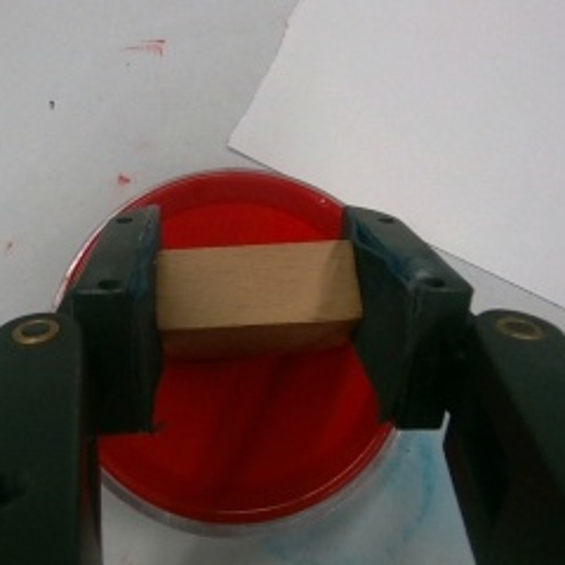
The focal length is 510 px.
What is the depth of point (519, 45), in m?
0.145
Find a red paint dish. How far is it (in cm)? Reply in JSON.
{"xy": [269, 436], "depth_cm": 10.5}
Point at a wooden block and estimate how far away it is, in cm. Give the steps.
Pixel: (253, 300)
Edges: (159, 306), (358, 293)
Apparent size = sqrt((358 - 159)^2 + (306 - 293)^2) = 199 px
True size: about 3.3 cm
Depth = focal length * true size / apparent size = 510 * 3.3 / 199 = 8.5 cm
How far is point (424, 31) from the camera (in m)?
0.147
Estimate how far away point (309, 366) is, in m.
0.109
